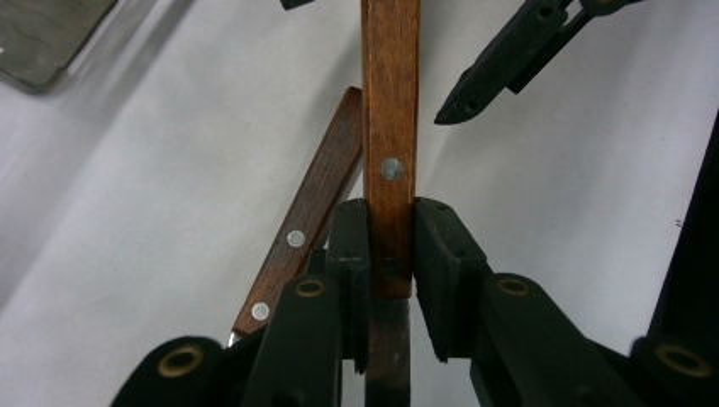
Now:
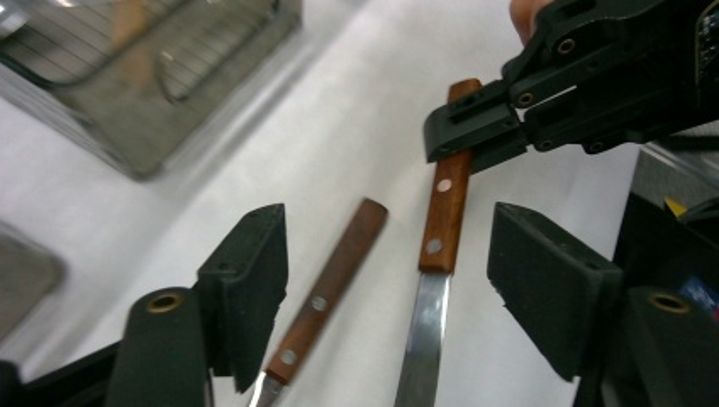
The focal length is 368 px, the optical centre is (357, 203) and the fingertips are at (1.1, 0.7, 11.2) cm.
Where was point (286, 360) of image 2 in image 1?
[257, 315]
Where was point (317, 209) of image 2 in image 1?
[289, 109]
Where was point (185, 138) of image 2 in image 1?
[95, 28]
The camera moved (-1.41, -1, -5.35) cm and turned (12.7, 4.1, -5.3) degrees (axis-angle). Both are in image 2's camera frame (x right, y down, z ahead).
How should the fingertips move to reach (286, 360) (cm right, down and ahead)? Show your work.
Same point in image 1: (257, 315)
Lens distortion: small
With the camera's turn undone = (257, 315) rotated by (-12.7, -4.1, 5.3) degrees = (201, 404)
Shift in x = 201 - 286 = -85 px
Pixels from centre = 201 - 357 = -156 px
Depth = (focal length * move right - pixels from centre * move ahead) / shift = (368 * (-1.41) - (-156) * (-5.35)) / (-85) = (-518.88 - 834.6) / (-85) = -1353.48 / (-85) = 15.9 cm
Right of the camera = (x - centre x) * depth / focal length = (286 - 357) * 15.9 / 368 = -3.1 cm
Down from the camera = (y - centre y) * depth / focal length = (360 - 203) * 15.9 / 368 = 6.8 cm
Offset = (right, down, depth) - fingertips = (-3.1, 6.8, 15.9) - (1.1, 0.7, 11.2) = (-4.2, 6.1, 4.7) cm
Between the fingers? no
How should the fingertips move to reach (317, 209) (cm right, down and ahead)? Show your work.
Same point in image 1: (289, 109)
Lens distortion: small
With the camera's turn undone = (289, 109) rotated by (-12.7, -4.1, 5.3) degrees = (269, 185)
Shift in x = 269 - 317 = -48 px
Pixels from centre = 269 - 357 = -88 px
Depth = (focal length * move right - pixels from centre * move ahead) / shift = (368 * (-1.41) - (-88) * (-5.35)) / (-48) = (-518.88 - 470.8) / (-48) = -989.68 / (-48) = 20.6 cm
Right of the camera = (x - centre x) * depth / focal length = (317 - 357) * 20.6 / 368 = -2.2 cm
Down from the camera = (y - centre y) * depth / focal length = (209 - 203) * 20.6 / 368 = 0.3 cm
Offset = (right, down, depth) - fingertips = (-2.2, 0.3, 20.6) - (1.1, 0.7, 11.2) = (-3.3, -0.4, 9.4) cm
Between the fingers? no
